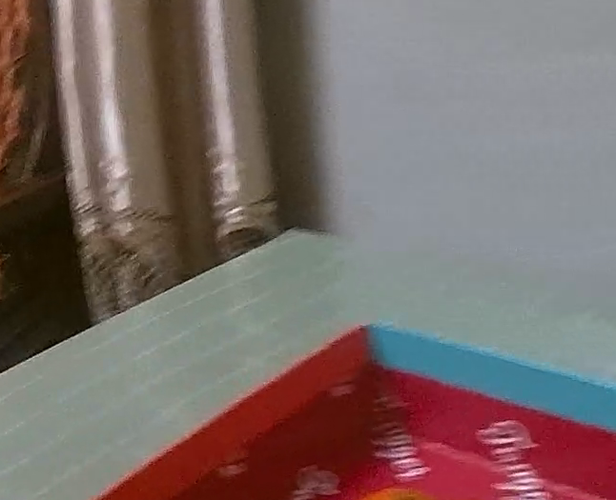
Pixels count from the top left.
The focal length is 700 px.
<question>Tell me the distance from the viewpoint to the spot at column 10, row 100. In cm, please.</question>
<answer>79.5 cm.</answer>
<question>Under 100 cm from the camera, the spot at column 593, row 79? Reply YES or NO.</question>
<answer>YES.</answer>
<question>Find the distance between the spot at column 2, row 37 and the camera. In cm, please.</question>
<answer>83.3 cm.</answer>
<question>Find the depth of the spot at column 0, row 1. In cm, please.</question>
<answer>85.2 cm.</answer>
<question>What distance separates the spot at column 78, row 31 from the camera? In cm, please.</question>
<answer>64.5 cm.</answer>
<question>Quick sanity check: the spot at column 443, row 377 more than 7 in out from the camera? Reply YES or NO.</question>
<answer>YES.</answer>
